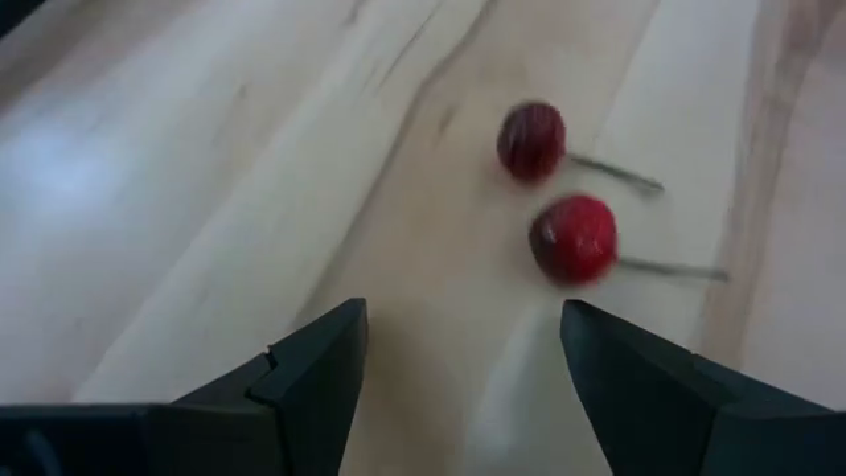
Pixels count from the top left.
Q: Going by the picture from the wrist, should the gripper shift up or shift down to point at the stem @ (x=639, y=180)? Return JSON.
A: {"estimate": "up"}
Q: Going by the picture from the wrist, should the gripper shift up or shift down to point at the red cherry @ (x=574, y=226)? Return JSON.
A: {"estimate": "up"}
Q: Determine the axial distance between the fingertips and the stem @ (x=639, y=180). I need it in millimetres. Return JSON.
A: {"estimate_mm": 32}
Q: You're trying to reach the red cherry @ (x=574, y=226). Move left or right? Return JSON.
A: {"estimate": "right"}
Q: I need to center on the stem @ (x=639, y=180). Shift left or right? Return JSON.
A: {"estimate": "right"}
